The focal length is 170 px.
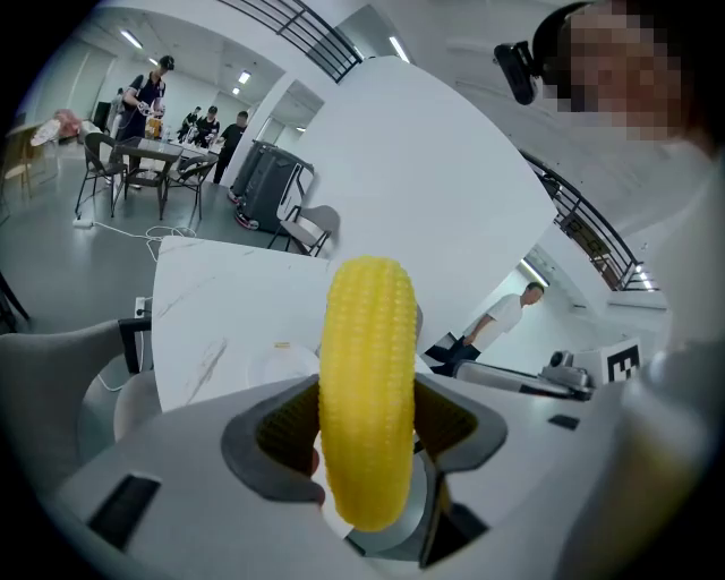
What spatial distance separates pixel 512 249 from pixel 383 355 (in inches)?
59.43

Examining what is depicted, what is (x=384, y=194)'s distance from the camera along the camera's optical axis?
160.8 centimetres

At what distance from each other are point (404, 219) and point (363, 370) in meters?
1.633

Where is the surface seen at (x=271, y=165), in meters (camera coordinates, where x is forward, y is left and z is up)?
(1.575, 1.050, 1.442)

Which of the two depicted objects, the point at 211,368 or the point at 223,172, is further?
the point at 223,172

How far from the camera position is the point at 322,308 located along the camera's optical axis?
1.638 feet

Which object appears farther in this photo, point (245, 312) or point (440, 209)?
point (440, 209)

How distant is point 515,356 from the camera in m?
2.828

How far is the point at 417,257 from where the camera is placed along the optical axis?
1.445m

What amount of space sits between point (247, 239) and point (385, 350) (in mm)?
2224

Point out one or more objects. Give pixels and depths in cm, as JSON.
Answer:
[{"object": "corn cob", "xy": [367, 395], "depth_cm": 8.4}]

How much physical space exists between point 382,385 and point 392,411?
0.018m

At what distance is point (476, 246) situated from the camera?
1182 millimetres

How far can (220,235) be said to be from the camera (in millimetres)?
1479

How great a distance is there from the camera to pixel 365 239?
173.9 centimetres

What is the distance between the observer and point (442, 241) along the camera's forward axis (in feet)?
4.345

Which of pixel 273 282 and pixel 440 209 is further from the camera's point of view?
pixel 440 209

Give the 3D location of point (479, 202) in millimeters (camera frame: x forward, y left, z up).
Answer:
(1141, -952, 723)
